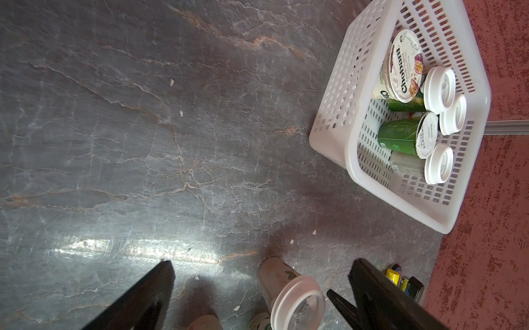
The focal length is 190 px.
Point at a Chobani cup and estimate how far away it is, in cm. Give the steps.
Pixel: (291, 291)
Edges: (265, 301), (319, 286)
Span in pixels = √((319 - 265)² + (301 - 286)²) = 56 px
Physical span ≈ 6.7 cm
Distance = focal length · physical span / span in pixels = 190 · 6.7 / 56 = 22.7 cm
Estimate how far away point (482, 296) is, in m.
0.56
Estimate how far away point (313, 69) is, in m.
0.27
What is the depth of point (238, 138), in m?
0.23
